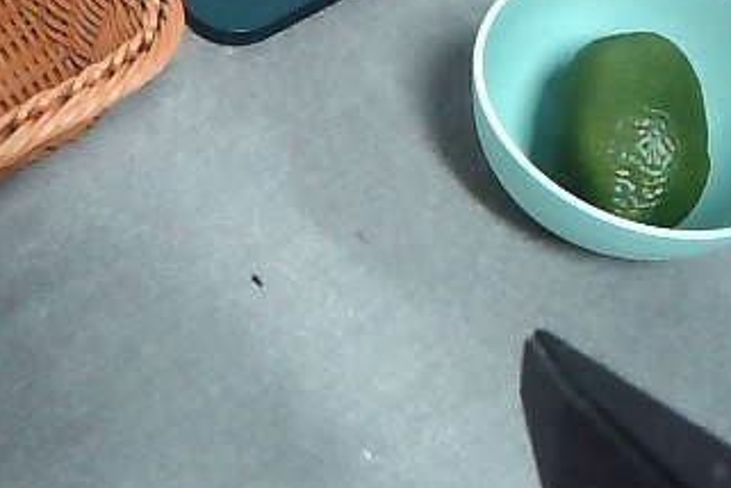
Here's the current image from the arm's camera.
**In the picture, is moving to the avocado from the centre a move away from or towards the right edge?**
towards

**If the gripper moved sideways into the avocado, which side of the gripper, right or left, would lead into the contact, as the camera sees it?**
right

